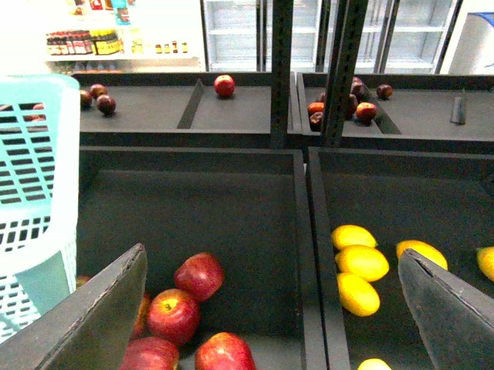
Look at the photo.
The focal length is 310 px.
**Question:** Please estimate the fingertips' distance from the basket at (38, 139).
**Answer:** 442 millimeters

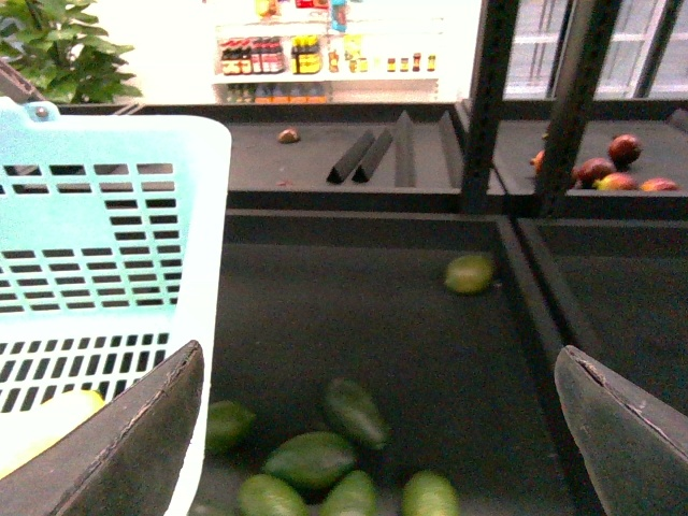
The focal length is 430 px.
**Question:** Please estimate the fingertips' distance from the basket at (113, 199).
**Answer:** 307 millimeters

